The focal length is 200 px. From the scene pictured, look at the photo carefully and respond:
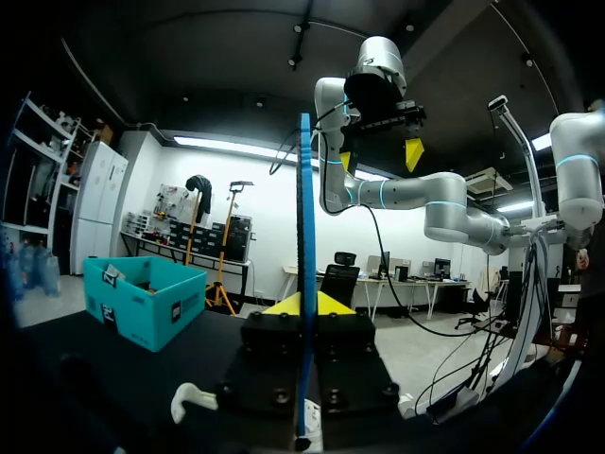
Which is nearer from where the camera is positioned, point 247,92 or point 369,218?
point 247,92

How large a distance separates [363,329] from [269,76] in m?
3.195

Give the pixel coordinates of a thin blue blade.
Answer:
[306, 236]

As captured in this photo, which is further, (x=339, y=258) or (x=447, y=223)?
(x=339, y=258)

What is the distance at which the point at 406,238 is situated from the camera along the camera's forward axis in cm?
367.1

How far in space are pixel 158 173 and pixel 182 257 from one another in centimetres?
174.0

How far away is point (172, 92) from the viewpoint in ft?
7.876

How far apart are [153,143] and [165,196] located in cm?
111.5

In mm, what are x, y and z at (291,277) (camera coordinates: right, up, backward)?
(-224, -802, -2829)

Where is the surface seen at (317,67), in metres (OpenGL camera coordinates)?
(0.138, 2.105, -2.109)

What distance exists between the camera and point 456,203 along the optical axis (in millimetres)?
400

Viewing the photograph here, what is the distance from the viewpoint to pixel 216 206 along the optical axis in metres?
3.082

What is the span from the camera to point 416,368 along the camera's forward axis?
4.584 ft

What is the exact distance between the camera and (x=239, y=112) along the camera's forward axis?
9.748 ft

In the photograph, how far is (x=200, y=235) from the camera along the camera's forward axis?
8.620 ft

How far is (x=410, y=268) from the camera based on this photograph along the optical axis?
361.0 cm

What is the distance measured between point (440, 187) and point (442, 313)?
4400 millimetres

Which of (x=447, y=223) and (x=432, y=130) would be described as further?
(x=432, y=130)
